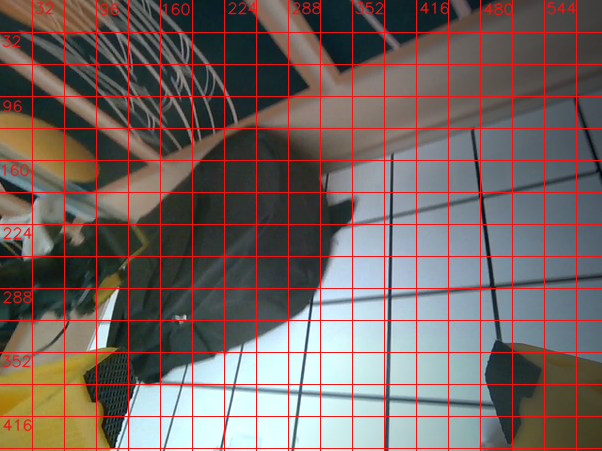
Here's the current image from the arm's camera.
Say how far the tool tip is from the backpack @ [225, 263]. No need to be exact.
321 millimeters.
